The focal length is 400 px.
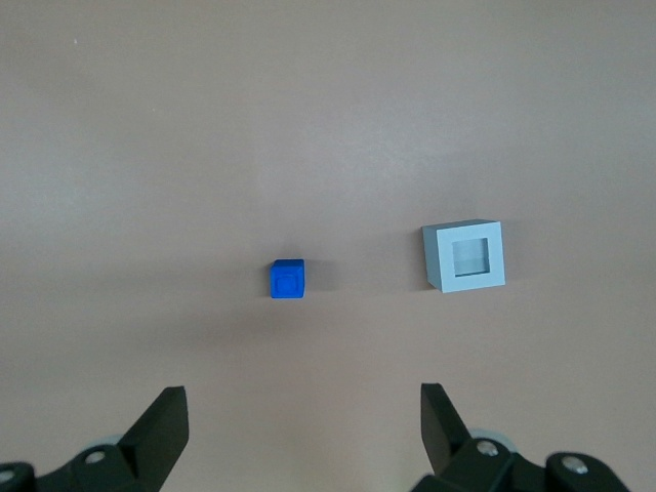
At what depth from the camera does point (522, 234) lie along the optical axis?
0.63 m

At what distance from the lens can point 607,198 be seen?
0.63 meters

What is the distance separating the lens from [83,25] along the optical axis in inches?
22.89

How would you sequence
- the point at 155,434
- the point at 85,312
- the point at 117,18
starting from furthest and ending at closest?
the point at 85,312 > the point at 117,18 > the point at 155,434

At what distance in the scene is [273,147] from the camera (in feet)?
2.00

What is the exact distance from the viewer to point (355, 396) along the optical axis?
2.151ft

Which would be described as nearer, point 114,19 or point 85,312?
point 114,19

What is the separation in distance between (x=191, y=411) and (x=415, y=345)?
387 mm

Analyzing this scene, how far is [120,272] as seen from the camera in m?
0.62

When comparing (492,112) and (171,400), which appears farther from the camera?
(492,112)

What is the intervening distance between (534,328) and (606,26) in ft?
1.59

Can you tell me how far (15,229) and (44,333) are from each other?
0.17m

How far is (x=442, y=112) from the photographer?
609 mm

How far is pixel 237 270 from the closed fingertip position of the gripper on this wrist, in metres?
0.49

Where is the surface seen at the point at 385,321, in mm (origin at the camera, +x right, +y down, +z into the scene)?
(87, 122, 644)

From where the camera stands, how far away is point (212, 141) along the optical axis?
0.60 meters

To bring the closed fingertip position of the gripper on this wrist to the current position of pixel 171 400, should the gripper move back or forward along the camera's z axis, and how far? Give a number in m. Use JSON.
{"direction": "back", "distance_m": 0.027}

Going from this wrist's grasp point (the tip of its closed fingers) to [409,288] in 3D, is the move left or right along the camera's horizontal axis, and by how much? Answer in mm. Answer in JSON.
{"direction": "right", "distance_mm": 134}

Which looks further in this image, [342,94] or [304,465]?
[304,465]

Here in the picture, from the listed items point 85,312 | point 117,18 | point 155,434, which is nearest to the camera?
point 155,434

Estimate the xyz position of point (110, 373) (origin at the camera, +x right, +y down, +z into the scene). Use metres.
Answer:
(-0.364, 0.208, 0.641)

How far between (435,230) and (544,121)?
259mm

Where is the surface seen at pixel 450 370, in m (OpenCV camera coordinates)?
(0.196, 0.206, 0.655)

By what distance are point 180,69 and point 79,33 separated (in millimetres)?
156

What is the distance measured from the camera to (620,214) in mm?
634

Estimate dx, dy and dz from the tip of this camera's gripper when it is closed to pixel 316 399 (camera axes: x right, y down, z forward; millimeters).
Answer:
(-18, 200, 500)

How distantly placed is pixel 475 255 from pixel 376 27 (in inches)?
14.65
